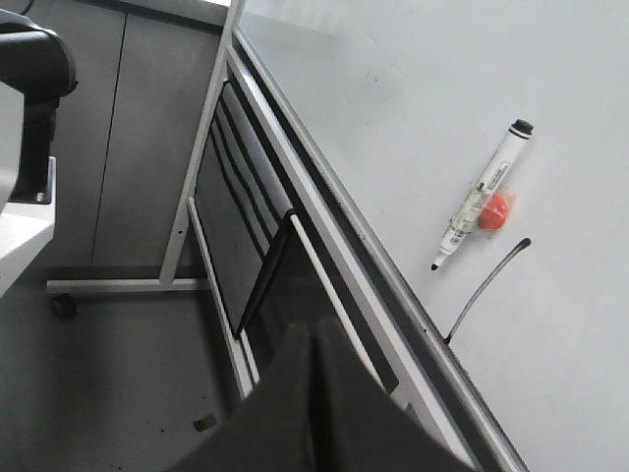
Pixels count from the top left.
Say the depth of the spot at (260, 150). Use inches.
30
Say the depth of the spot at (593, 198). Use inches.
12
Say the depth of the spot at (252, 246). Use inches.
30
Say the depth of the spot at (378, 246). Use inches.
19
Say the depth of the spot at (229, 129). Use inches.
35
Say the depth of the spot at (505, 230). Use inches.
14
